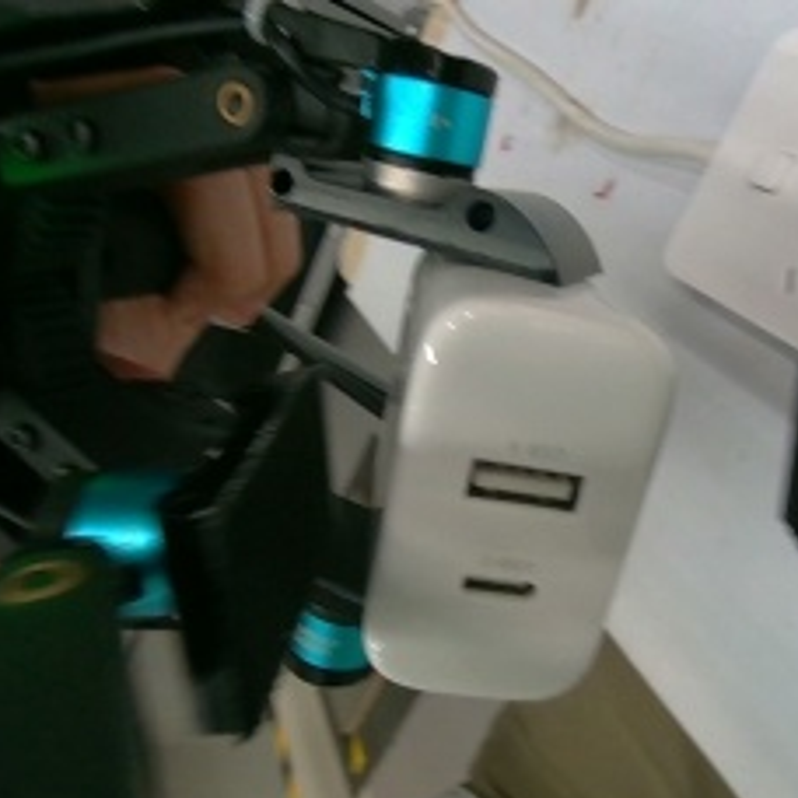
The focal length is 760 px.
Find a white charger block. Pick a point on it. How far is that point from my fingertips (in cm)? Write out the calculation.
Where the fingertips would meet: pixel (545, 463), depth ≈ 11.2 cm
White charger block: pixel (530, 411), depth ≈ 7.9 cm
Ahead = object depth - fingertip depth = 7.9 - 11.2 = -3.3 cm
Right of the fingertips ≈ -0.4 cm
Down from the fingertips ≈ -0.7 cm
Distance = sqrt(ahead^2 + right^2 + down^2) = sqrt((-3.3)^2 + (-0.4)^2 + (-0.7)^2) = 3.4 cm
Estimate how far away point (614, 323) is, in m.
0.077
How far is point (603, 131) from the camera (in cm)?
34.8
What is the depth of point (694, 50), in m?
0.311
